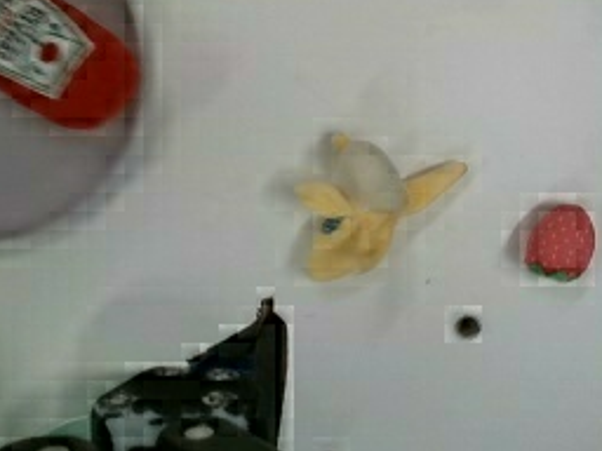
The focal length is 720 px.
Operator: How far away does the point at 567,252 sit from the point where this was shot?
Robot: In camera coordinates, the point at 567,252 has a depth of 0.495 metres.
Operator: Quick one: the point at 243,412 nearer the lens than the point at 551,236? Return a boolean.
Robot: True
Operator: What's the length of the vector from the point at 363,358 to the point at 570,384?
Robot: In the real scene, the point at 363,358 and the point at 570,384 are separated by 0.143 metres, point to point.
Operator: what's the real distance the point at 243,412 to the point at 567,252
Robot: The real-world distance between the point at 243,412 and the point at 567,252 is approximately 0.429 metres.
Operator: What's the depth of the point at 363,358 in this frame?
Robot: Looking through the camera, the point at 363,358 is about 0.508 metres away.
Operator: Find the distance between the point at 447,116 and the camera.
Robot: Looking through the camera, the point at 447,116 is about 0.520 metres away.
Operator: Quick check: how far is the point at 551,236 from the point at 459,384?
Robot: The distance from the point at 551,236 to the point at 459,384 is 0.121 metres.
